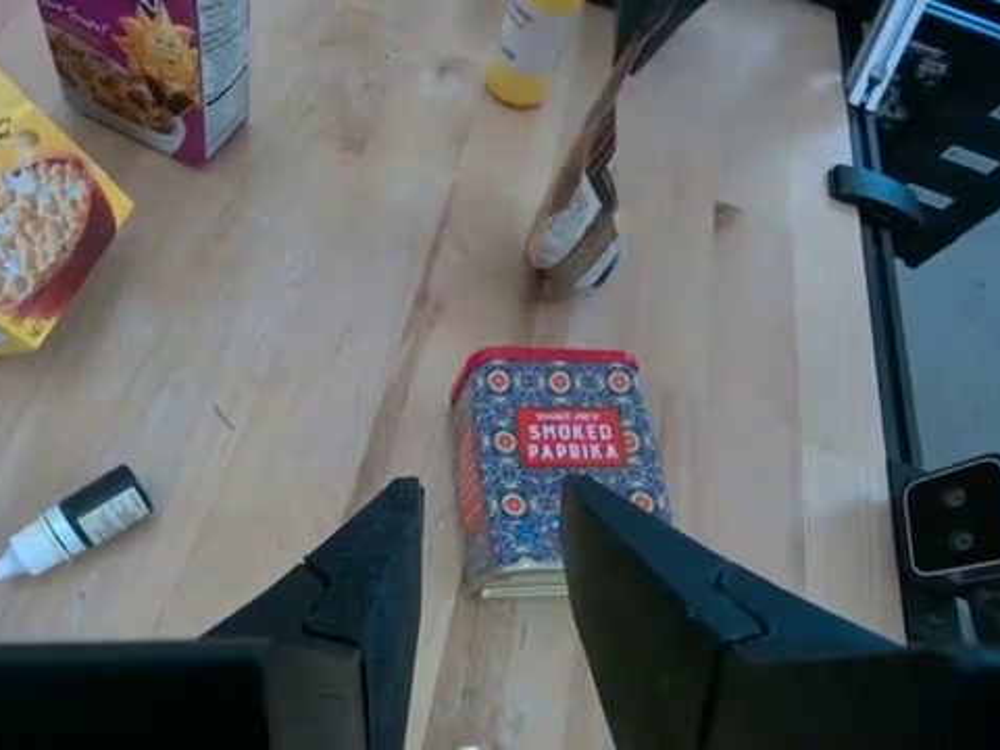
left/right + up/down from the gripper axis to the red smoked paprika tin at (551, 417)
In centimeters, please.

3.3cm right / 3.6cm down.

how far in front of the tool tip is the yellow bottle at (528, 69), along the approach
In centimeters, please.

About 29.0cm.

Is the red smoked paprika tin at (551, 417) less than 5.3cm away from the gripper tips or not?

No.

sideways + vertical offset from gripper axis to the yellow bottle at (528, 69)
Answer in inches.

1.7in right / 3.5in up.

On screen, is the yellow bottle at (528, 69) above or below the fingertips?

Above.

